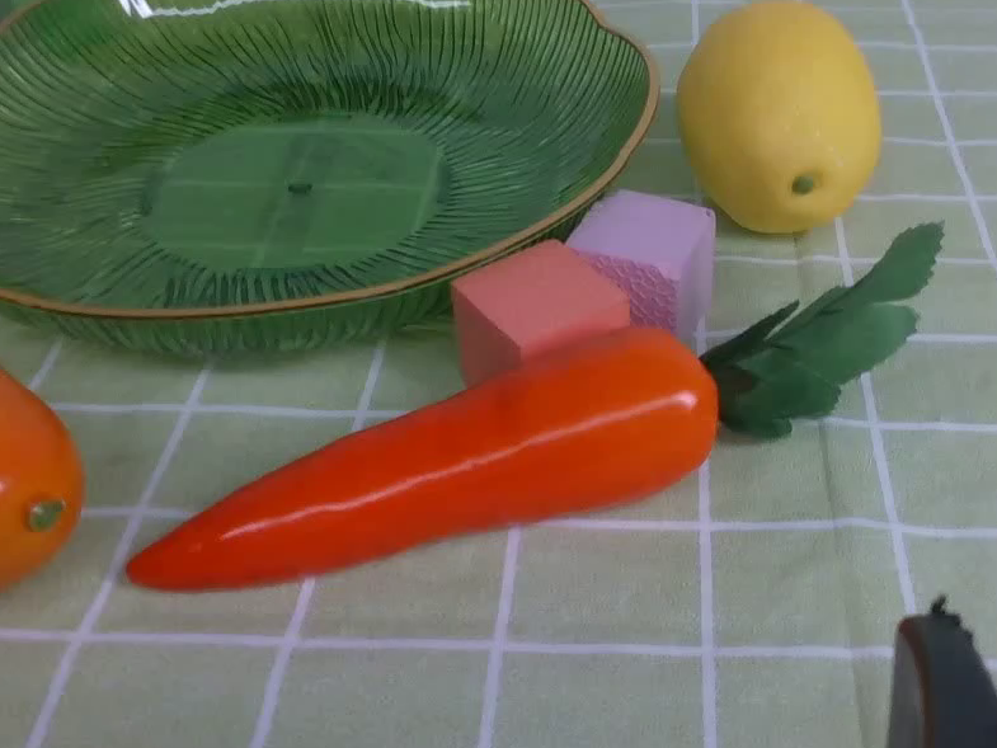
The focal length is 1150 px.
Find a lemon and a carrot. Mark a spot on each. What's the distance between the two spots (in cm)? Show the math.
Lemon: pixel (777, 112), depth ≈ 34.6 cm
Carrot: pixel (586, 429), depth ≈ 27.0 cm
Difference across the image ≈ 11.0 cm
Depth difference = 34.6 - 27.0 = 7.6 cm
Straight-line distance = √(difference across the image² + depth difference²) = √(11.0² + 7.6²) = 13.4 cm
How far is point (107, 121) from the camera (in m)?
0.42
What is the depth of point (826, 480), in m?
0.30
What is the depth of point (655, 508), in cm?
29.4
